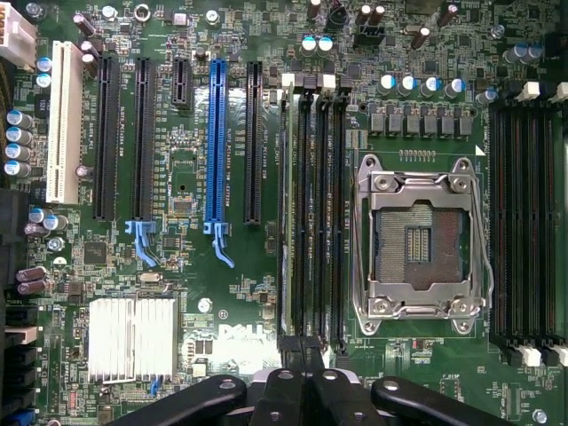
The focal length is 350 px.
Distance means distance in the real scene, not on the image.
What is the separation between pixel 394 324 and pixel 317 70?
0.155 metres

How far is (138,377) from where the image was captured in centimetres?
18.8

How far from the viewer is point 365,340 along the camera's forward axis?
20.1cm

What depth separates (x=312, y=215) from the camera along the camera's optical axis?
0.201 metres

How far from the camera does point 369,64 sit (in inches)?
8.14

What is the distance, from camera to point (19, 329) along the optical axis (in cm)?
18.6

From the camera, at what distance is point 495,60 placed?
0.211m

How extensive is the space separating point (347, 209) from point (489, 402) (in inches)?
5.58

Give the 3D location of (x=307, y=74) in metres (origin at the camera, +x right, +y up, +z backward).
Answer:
(0.014, 0.083, -0.201)

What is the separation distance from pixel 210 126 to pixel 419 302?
0.504ft

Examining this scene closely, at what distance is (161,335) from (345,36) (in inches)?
7.89

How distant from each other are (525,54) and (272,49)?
0.152 m

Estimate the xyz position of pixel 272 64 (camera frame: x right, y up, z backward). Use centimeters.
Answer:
(-0.6, 9.0, -20.4)

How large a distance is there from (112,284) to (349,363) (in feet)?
0.464

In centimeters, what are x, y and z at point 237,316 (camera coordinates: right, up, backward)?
(-2.6, -5.6, -19.8)

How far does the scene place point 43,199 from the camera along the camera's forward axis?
19.2cm

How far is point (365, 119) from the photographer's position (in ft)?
0.674

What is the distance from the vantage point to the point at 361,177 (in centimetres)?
20.2
